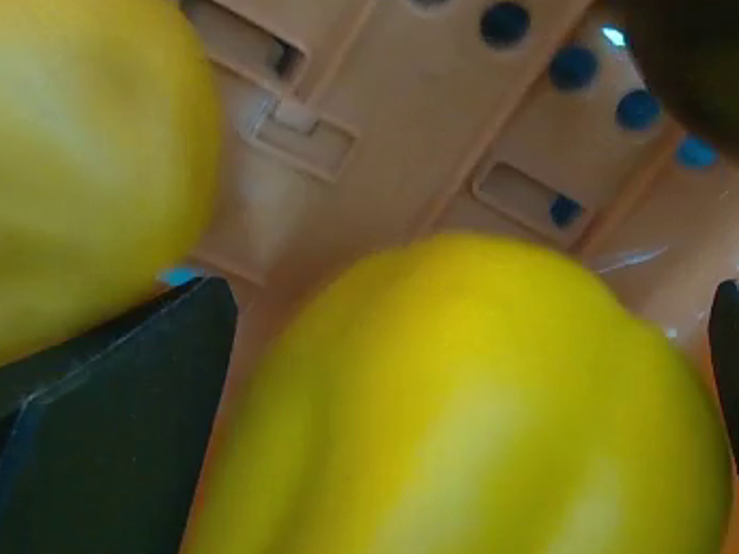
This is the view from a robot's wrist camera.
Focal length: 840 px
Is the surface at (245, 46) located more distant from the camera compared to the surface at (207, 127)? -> yep
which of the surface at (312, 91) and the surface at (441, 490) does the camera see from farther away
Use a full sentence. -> From the camera's viewpoint, the farther of the surface at (312, 91) and the surface at (441, 490) is the surface at (312, 91).
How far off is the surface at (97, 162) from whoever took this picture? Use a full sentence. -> From the lens, the surface at (97, 162) is about 116 mm away.
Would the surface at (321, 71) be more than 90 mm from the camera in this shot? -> yep
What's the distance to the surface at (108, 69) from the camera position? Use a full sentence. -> The distance from the camera to the surface at (108, 69) is 115 mm.
